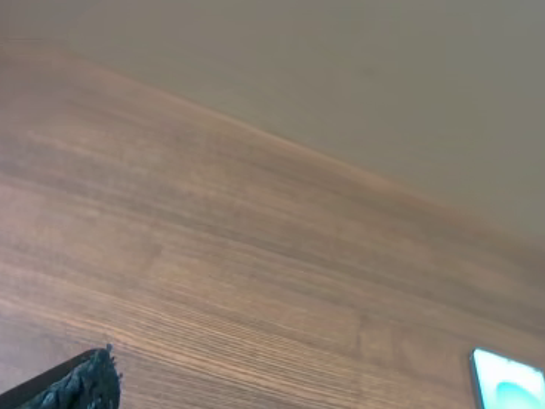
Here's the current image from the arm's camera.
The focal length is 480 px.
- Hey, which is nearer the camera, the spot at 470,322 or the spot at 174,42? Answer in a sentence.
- The closer one is the spot at 470,322.
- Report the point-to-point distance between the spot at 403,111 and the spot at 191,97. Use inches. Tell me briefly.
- About 10.3 in.
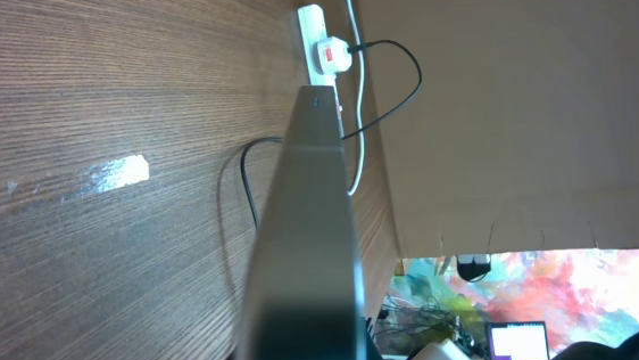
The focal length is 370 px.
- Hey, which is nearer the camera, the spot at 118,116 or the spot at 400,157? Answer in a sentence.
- The closer one is the spot at 118,116.
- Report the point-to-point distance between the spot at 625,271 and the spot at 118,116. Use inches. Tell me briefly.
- About 111.6 in.
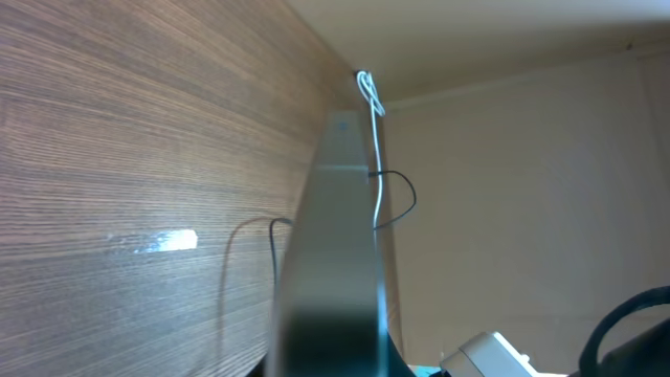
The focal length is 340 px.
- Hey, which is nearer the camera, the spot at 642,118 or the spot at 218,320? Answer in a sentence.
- The closer one is the spot at 218,320.
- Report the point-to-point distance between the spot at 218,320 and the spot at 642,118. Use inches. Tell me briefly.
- About 40.0 in.
